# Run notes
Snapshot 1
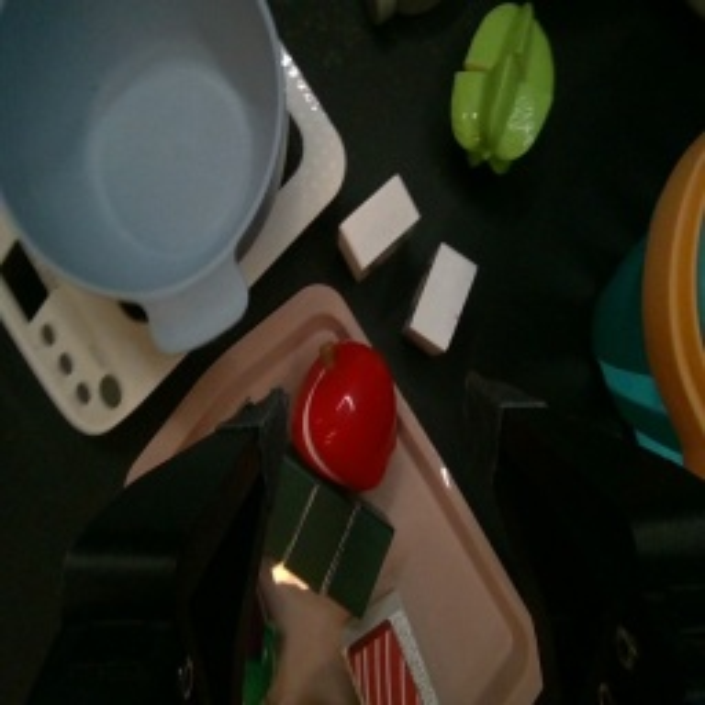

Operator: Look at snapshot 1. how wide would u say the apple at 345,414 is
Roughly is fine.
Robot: roughly 48 mm
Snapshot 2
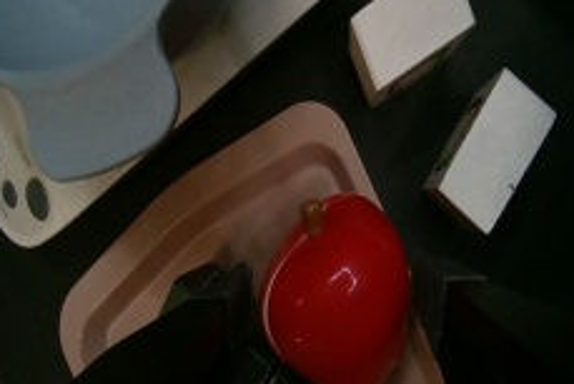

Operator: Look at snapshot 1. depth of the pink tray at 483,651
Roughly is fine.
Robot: roughly 239 mm
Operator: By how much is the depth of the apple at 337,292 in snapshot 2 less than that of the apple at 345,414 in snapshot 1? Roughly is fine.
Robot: 78 mm
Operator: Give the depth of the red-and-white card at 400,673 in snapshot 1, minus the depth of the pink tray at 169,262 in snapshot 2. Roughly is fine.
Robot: 28 mm
